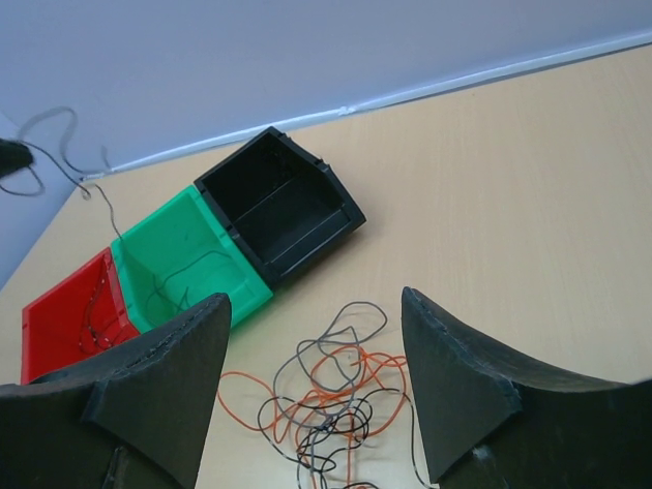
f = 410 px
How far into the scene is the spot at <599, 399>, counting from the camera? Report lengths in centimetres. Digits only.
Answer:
4
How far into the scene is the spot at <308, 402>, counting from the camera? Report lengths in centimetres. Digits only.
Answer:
35
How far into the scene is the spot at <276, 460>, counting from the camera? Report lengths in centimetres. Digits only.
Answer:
32
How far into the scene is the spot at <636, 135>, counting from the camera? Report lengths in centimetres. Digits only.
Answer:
38
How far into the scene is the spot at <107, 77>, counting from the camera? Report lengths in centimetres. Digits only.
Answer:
66
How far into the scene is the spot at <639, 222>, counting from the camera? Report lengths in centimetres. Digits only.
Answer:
33
